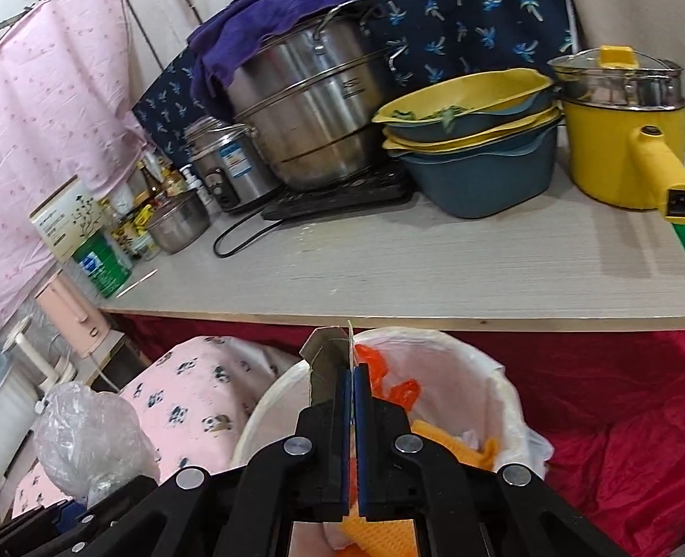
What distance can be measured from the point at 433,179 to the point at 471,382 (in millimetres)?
230

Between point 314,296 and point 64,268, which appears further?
point 64,268

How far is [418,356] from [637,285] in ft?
0.72

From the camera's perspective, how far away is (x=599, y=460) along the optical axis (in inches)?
17.91

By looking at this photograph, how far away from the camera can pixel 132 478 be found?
127 millimetres

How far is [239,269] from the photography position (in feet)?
1.86

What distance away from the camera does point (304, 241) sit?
54.0 cm

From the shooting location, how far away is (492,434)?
266 mm

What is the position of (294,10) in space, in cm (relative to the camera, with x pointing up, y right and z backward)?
(34.7, -6.4, -34.4)

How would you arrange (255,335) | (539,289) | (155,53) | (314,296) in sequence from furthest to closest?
(155,53) → (255,335) → (314,296) → (539,289)

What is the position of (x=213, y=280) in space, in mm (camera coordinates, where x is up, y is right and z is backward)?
(-2, -227, -582)

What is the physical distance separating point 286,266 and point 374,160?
0.22 metres

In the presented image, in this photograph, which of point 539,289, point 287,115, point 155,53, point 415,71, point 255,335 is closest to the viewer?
point 539,289

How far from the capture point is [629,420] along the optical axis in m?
0.41

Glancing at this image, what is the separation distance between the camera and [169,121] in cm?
106.5

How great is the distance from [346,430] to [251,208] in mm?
781

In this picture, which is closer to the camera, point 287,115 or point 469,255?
point 469,255

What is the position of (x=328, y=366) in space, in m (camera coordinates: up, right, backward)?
(-0.033, -0.005, -0.127)

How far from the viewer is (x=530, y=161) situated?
32.6 centimetres

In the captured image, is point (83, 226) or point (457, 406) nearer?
point (457, 406)

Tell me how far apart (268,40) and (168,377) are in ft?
1.64

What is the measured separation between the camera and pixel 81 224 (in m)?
0.81

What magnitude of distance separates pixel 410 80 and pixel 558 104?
0.51 m
